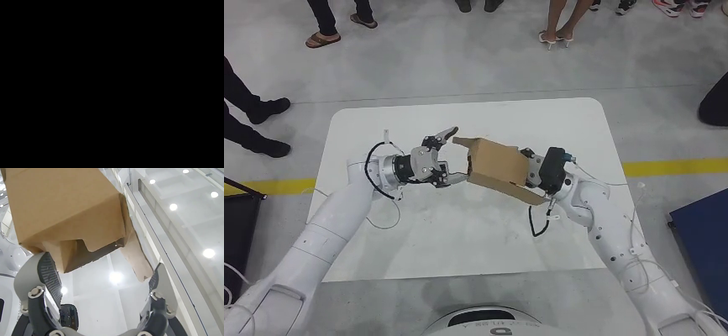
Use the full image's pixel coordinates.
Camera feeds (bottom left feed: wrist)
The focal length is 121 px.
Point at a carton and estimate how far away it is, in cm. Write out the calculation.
Location: (62, 199)
Edges: (15, 229), (126, 201)
Size in pixels = √((126 − 15)² + (229 − 201)²) = 114 px
Physical size ≈ 8.4 cm
Distance = focal length × physical size ÷ size in pixels = 121 × 8.4 ÷ 114 = 8.9 cm
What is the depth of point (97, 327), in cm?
460.0
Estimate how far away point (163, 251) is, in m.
4.14
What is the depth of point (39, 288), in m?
0.08
